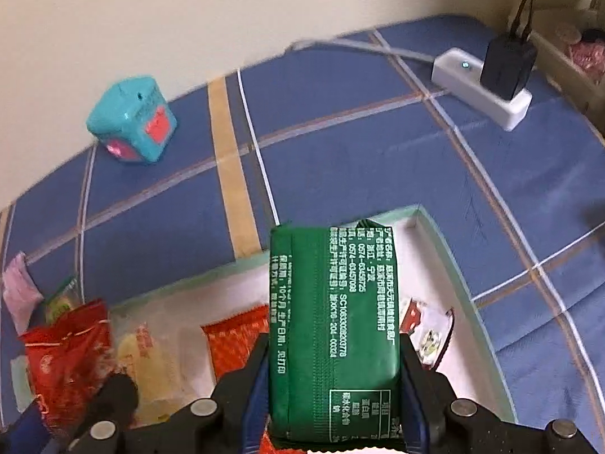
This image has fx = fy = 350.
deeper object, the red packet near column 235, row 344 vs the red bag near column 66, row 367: red packet
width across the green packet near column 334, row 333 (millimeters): 38
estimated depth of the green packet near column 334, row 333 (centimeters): 10
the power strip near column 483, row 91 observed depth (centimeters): 32
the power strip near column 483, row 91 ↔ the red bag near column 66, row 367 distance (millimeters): 411
